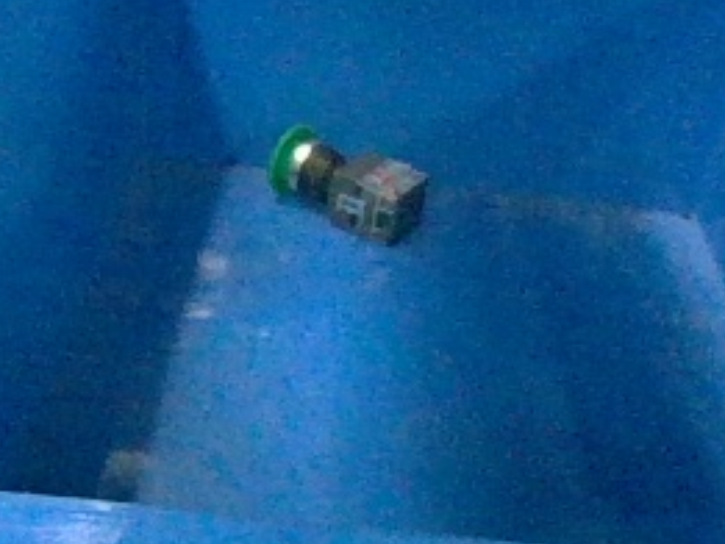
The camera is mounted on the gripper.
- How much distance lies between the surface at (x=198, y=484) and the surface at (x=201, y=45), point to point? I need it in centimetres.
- 26.6 cm.
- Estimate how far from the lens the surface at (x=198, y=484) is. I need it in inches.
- 16.5 in.
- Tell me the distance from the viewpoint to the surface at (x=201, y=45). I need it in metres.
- 0.593 m.
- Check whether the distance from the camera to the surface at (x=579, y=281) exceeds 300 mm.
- Yes.
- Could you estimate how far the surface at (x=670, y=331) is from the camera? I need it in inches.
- 21.4 in.
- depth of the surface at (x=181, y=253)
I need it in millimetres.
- 549 mm.
